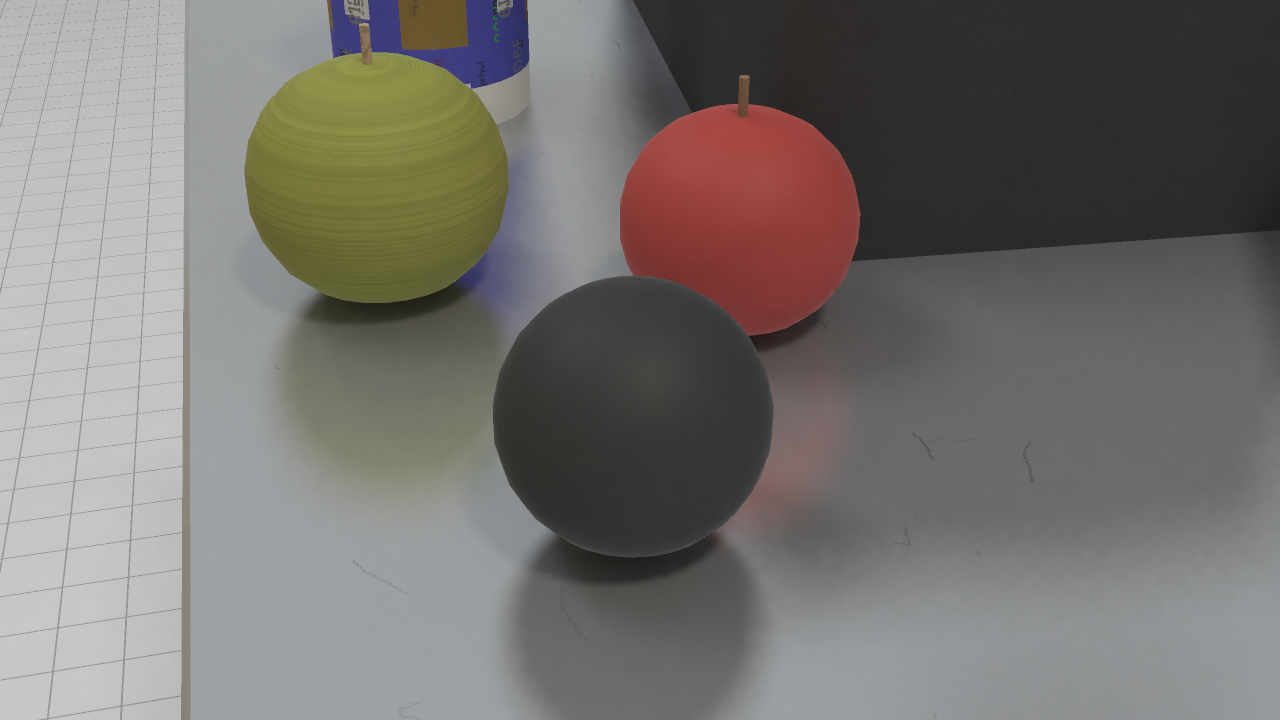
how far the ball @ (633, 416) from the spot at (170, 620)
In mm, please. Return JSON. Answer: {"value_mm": 1133}
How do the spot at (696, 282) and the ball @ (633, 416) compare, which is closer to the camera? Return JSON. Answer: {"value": "ball @ (633, 416)"}
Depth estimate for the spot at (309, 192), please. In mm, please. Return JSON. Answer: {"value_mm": 365}
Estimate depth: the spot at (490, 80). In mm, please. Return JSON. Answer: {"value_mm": 506}
